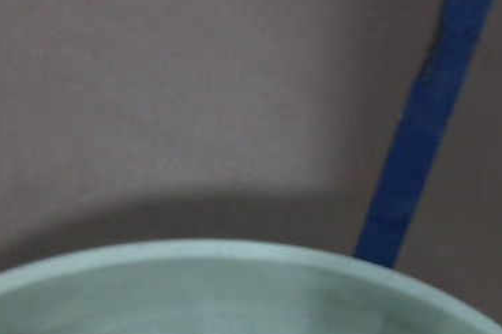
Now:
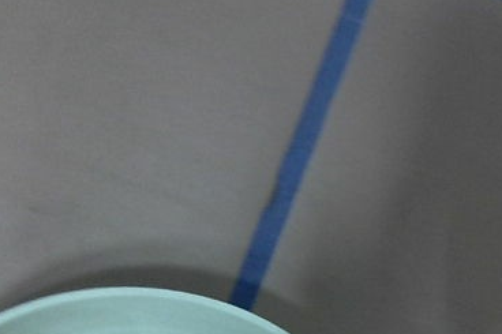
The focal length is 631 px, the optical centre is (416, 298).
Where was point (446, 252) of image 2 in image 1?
out of view
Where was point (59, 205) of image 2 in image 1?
[31, 78]
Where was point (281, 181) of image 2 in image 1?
[452, 22]
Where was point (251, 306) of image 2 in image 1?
[393, 260]
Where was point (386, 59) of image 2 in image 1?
out of view
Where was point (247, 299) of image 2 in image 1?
[386, 248]
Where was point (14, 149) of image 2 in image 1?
out of view
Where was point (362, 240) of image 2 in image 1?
out of view
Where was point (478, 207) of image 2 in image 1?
out of view
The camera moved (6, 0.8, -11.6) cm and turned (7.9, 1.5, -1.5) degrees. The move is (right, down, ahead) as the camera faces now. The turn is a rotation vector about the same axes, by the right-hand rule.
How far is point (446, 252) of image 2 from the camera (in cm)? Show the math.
In image 1: out of view, so can't triangulate
Estimated depth ≈ 27.7 cm
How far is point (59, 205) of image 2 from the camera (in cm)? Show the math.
In image 1: (31, 78)
Lens distortion: small
Without the rotation = (31, 78) rotated by (-7.9, -1.5, 1.5) degrees = (28, 159)
Parallax in y = 159 - 205 = -46 px
Pixels from centre = 159 - 298 = -139 px
Depth = (focal length · move down - pixels from centre · move ahead) / parallax = (631 · 0.8 - (-139) · (-11.6)) / (-46) = (504.8 - 1612.4) / (-46) = -1107.6 / (-46) = 24.1 cm
